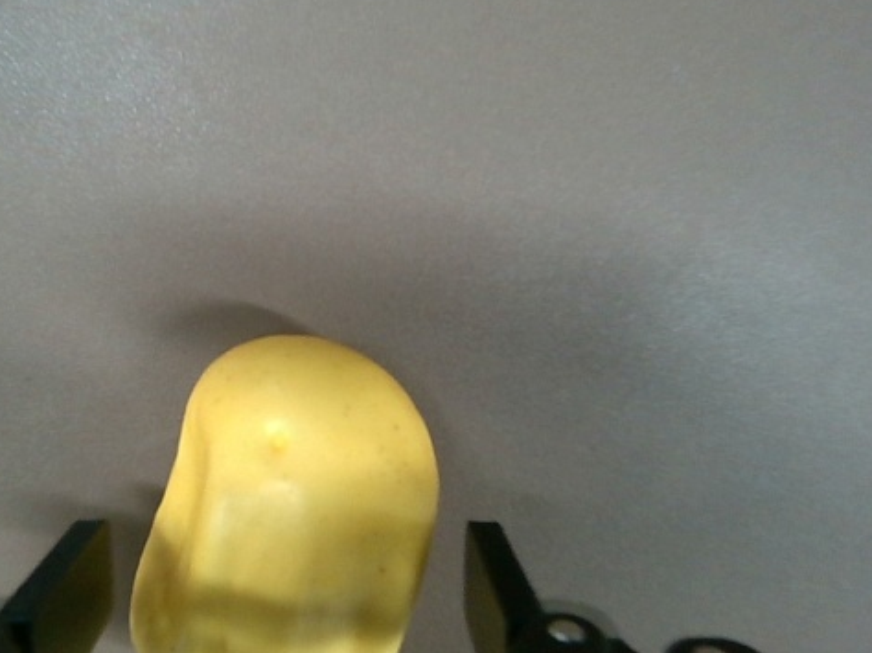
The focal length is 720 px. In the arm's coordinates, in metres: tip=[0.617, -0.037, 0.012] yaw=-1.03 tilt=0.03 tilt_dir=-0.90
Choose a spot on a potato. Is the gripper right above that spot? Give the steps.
Potato: at (291, 541)
Spot straight below the gripper: (288, 577)
Error right in the image ≈ 0.003 m
Error up in the image ≈ 0.026 m
Image right, in the arm's axes = (cos(yaw), sin(yaw)) = (cos(-1.03), sin(-1.03)) = (0.515, -0.857)
Image up, in the arm's axes = (-sin(yaw), cos(yaw)) = (0.857, 0.515)
Move = error right × image right + error up × image up = 0.003 × (0.515, -0.857) + 0.026 × (0.857, 0.515) = (0.024, 0.011) m
Target = tip + move = (0.617, -0.037) + (0.024, 0.011) = (0.641, -0.026) m
Distance to move = √(0.024² + 0.011²) = 0.026 m
Lined up (within 0.02 m)? 0.026 ≥ 0.02, so no
